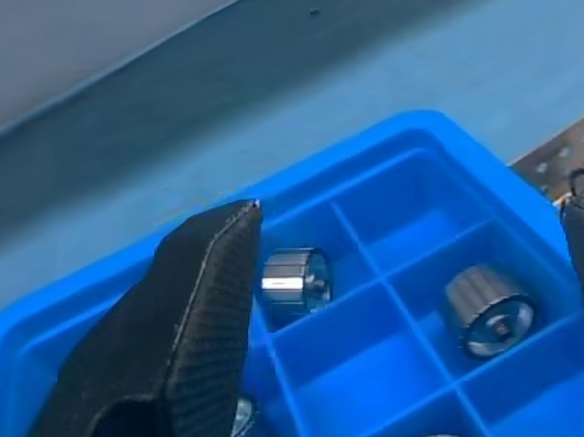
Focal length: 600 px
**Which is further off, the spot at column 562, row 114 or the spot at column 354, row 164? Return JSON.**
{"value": "spot at column 562, row 114"}

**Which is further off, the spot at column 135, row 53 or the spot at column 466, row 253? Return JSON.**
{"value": "spot at column 135, row 53"}

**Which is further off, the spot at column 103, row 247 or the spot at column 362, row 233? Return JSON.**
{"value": "spot at column 103, row 247"}

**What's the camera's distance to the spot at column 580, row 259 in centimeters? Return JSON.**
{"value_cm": 9.4}

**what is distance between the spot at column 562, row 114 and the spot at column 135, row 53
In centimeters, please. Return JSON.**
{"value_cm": 40.6}

